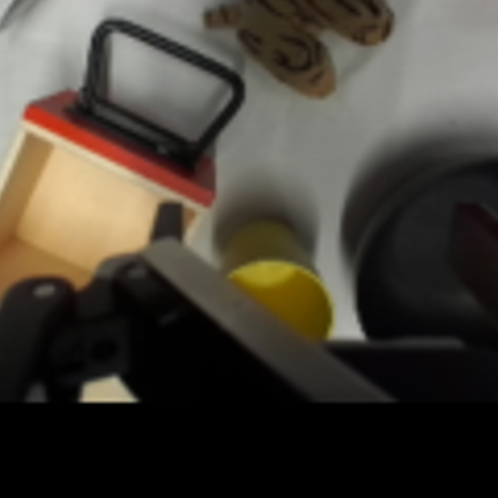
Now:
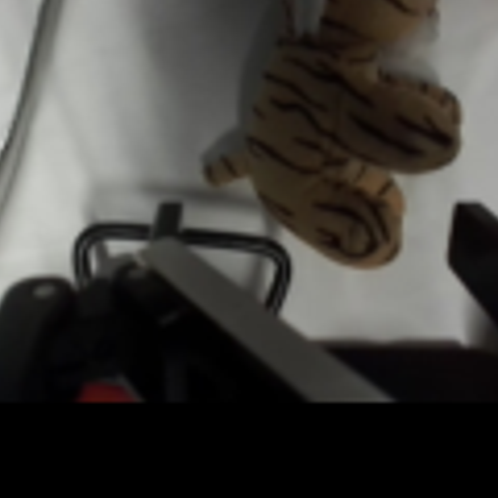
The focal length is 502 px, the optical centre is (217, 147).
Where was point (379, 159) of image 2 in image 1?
[331, 15]
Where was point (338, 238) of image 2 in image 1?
[287, 58]
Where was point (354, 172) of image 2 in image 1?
[312, 24]
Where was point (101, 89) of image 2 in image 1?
out of view
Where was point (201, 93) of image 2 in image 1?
out of view
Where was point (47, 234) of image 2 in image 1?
[69, 27]
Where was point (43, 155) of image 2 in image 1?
out of view
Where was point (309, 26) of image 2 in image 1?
out of view
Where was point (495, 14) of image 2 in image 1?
out of view
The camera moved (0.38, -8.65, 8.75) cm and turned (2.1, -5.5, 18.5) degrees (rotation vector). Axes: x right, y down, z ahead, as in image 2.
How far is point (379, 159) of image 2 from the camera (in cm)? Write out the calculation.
In image 1: (331, 15)
Lens distortion: small
Without the rotation = (331, 15) rotated by (-2.1, 5.5, -18.5) degrees = (335, -6)
Disparity in y = -6 − 159 = -165 px
Pixels from centre = -6 − 147 = -153 px
Depth = (focal length × move down − pixels from centre × move ahead) / disparity = (502 × (-8.65) − (-153) × 8.75) / (-165) = (-4342.3 − (-1338.75)) / (-165) = -3003.55 / (-165) = 18.2 cm
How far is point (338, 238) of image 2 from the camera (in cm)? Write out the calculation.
In image 1: (287, 58)
Lens distortion: small
Without the rotation = (287, 58) rotated by (-2.1, 5.5, -18.5) degrees = (306, 50)
Disparity in y = 50 − 238 = -188 px
Pixels from centre = 50 − 147 = -97 px
Depth = (focal length × move down − pixels from centre × move ahead) / disparity = (502 × (-8.65) − (-97) × 8.75) / (-188) = (-4342.3 − (-848.75)) / (-188) = -3493.55 / (-188) = 18.6 cm
